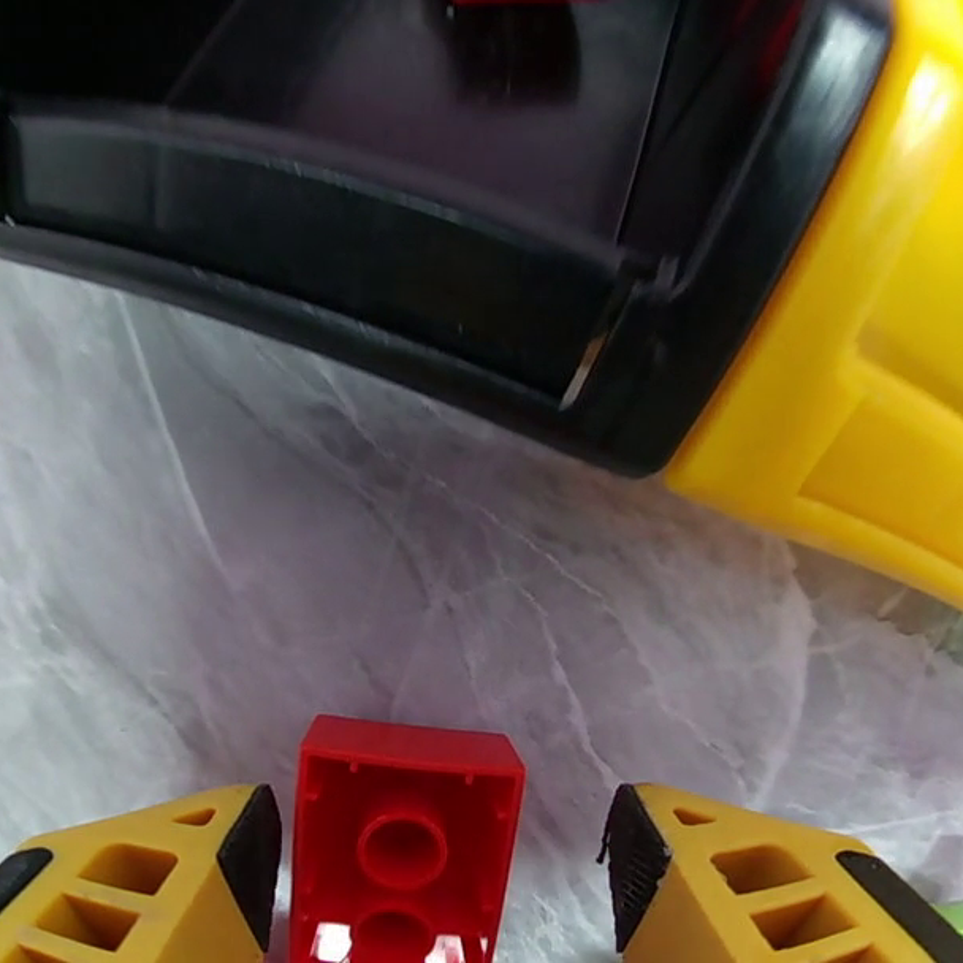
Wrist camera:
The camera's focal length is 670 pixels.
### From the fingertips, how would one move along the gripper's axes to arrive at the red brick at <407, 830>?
left by 0.7cm, down by 0.1cm, back by 0.2cm

